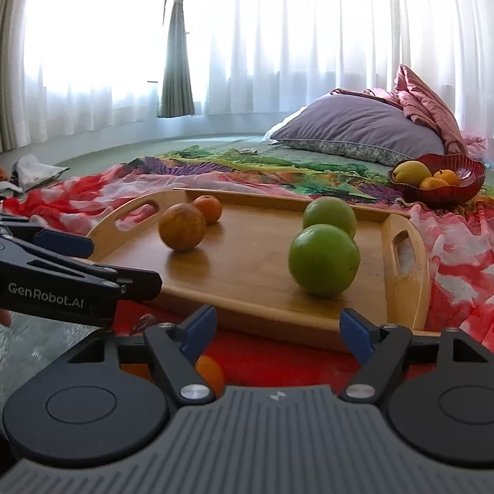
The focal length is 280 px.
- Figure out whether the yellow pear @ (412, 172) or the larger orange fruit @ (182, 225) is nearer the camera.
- The larger orange fruit, it seems.
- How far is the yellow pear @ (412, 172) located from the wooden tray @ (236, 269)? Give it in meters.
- Estimated: 0.428m.
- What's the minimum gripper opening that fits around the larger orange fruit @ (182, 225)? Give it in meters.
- roughly 0.049m
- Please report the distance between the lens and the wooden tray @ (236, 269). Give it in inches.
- 10.5in or so.
